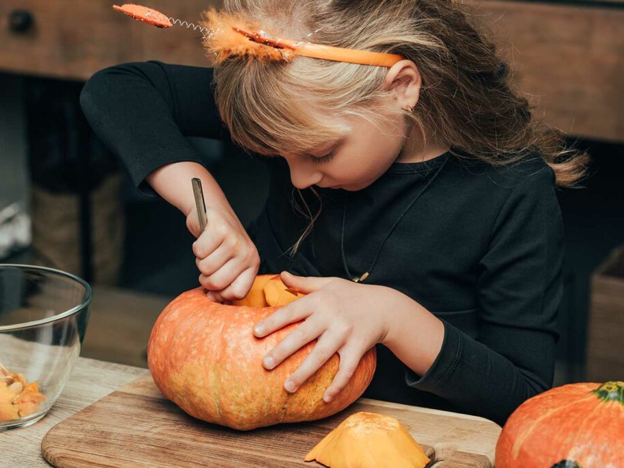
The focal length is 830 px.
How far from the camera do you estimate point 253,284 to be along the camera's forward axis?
902 mm

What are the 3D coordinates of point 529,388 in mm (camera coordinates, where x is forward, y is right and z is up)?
(948, 248, -176)

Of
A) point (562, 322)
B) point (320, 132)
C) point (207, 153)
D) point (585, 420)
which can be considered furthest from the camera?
point (207, 153)

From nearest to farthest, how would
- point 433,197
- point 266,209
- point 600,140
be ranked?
point 433,197, point 266,209, point 600,140

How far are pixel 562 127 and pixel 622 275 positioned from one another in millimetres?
412

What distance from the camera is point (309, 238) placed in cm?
112

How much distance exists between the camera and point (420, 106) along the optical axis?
96 cm

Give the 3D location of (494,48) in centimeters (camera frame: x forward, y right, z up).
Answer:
(104, 23, 23)

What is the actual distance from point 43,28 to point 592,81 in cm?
129

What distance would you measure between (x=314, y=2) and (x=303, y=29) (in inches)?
1.4

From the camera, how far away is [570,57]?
1654 mm

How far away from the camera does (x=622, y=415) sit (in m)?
0.63

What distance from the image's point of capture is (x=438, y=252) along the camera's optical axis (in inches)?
40.1

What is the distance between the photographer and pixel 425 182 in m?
1.03

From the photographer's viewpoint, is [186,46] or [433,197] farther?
[186,46]

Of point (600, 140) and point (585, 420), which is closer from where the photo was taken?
point (585, 420)

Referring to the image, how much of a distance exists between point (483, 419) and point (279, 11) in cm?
47

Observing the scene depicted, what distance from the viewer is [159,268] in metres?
2.79

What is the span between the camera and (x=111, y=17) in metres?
1.96

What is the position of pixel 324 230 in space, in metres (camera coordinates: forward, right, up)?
(1.09, 0.02, 0.00)

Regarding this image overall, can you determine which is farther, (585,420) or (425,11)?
(425,11)

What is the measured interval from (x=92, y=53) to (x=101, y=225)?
2.33 feet

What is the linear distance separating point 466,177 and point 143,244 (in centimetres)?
203
